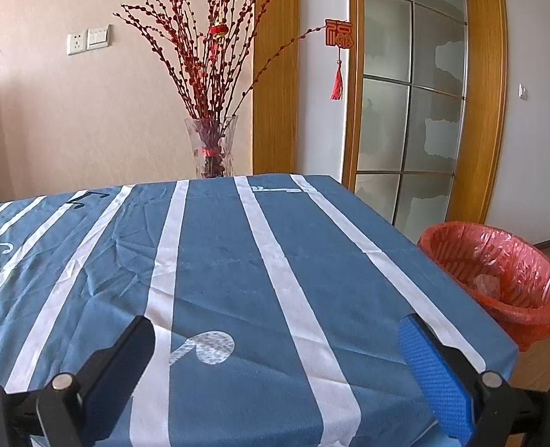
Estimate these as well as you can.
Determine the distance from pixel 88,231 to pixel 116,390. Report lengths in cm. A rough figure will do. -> 42 cm
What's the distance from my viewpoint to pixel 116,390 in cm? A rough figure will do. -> 7 cm
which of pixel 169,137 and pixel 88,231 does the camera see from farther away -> pixel 169,137
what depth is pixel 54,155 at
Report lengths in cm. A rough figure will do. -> 86 cm
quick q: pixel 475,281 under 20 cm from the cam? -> no
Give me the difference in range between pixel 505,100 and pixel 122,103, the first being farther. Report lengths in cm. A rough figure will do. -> 29 cm
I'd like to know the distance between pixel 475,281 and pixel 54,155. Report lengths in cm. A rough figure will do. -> 134 cm
